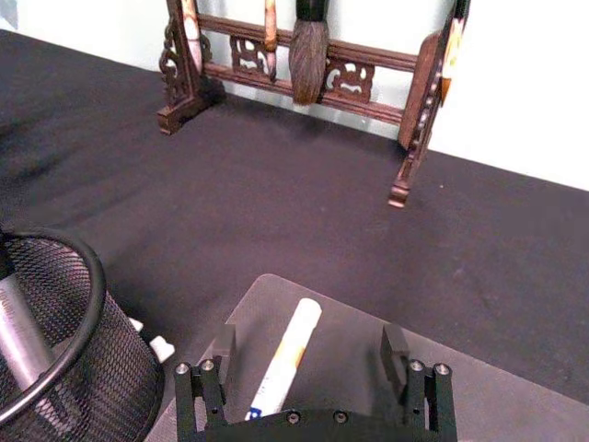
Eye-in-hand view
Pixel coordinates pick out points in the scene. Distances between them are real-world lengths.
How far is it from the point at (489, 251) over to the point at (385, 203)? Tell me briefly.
Somewhere around 88 millimeters.
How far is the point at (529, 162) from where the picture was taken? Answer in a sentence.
That's 329 millimeters.
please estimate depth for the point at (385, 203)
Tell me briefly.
Roughly 310 millimeters from the viewpoint.
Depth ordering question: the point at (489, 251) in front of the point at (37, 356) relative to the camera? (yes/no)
no
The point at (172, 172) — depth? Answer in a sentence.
It's roughly 339 millimeters from the lens.
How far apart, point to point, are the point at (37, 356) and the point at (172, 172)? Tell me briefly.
215 millimeters
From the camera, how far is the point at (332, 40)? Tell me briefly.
Roughly 294 millimeters.
